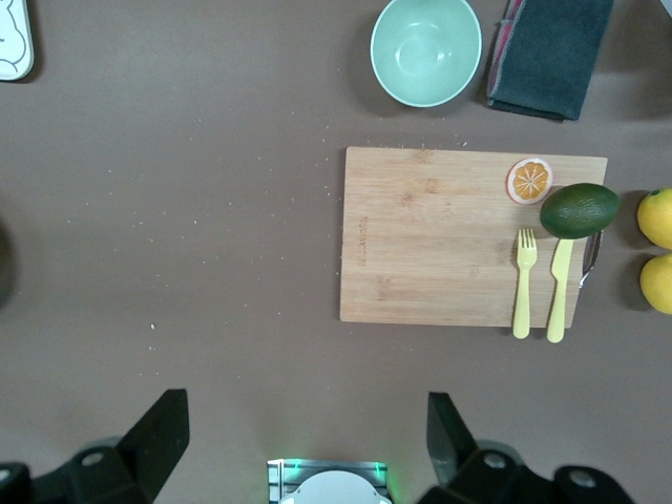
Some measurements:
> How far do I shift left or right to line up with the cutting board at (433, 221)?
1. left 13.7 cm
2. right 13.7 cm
2. right 13.7 cm
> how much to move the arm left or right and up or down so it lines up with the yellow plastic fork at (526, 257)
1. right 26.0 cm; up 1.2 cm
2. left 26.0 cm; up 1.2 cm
1. right 26.0 cm; up 1.2 cm
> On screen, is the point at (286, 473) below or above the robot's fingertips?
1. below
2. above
1. below
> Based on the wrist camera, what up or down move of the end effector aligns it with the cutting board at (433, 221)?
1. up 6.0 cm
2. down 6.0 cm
1. up 6.0 cm
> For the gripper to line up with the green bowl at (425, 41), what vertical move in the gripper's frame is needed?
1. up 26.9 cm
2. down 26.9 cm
1. up 26.9 cm
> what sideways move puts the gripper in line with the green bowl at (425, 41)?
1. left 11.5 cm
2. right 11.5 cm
2. right 11.5 cm
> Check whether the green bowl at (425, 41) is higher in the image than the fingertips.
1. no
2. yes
2. yes
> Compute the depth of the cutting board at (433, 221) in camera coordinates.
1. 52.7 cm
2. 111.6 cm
1. 52.7 cm
